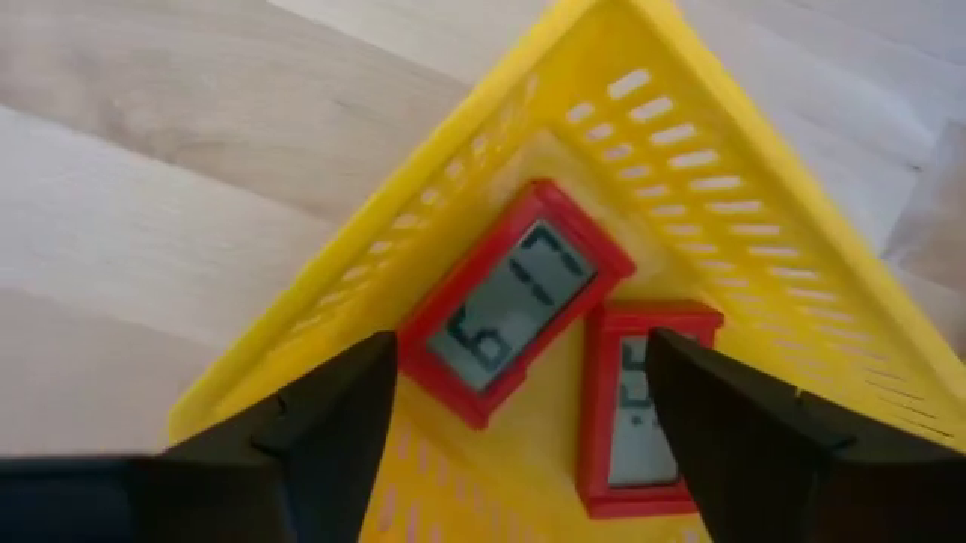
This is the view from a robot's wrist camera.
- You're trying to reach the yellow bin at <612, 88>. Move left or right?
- Confirmed: right.
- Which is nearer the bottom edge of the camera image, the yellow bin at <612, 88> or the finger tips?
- The finger tips are nearer the bottom of the camera image than the yellow bin at <612, 88>.
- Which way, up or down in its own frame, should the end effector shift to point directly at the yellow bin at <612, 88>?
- Move the gripper up.
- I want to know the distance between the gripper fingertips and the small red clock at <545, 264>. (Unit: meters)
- roughly 0.028 meters
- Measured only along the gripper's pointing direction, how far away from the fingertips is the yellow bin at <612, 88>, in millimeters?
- About 15 millimeters, forward only.
